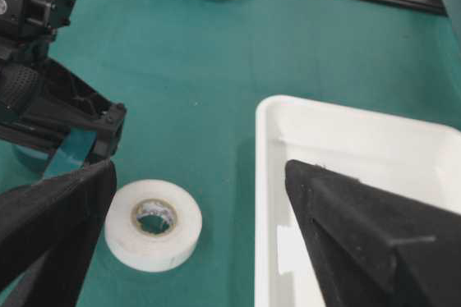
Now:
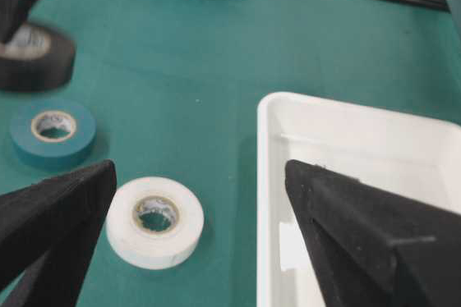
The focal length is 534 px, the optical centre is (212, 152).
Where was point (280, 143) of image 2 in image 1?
[279, 146]
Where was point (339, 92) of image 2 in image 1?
[338, 96]
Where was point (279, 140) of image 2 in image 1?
[278, 144]
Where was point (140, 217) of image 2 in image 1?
[139, 219]
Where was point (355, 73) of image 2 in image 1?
[353, 77]
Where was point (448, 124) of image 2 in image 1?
[445, 128]
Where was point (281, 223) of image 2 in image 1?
[279, 226]
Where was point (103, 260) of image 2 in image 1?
[101, 261]
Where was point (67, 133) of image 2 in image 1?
hidden
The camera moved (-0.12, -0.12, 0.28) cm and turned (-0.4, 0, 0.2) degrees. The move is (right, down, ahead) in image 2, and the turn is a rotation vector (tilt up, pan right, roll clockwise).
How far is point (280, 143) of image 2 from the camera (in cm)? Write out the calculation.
Same point in image 1: (279, 146)
Lens distortion: small
Corrected for the turn = (279, 146) rotated by (0.4, 0, -0.2) degrees = (279, 142)
Disparity in x = 279 − 280 = -1 px, too small to triangulate
Estimated depth ≈ 51.6 cm
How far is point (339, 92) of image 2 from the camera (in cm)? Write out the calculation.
Same point in image 1: (338, 96)
Lens distortion: small
Corrected for the turn = (338, 96) rotated by (0.4, 0, -0.2) degrees = (338, 92)
Disparity in x = 338 − 339 = -1 px, too small to triangulate
Estimated depth ≈ 59.0 cm
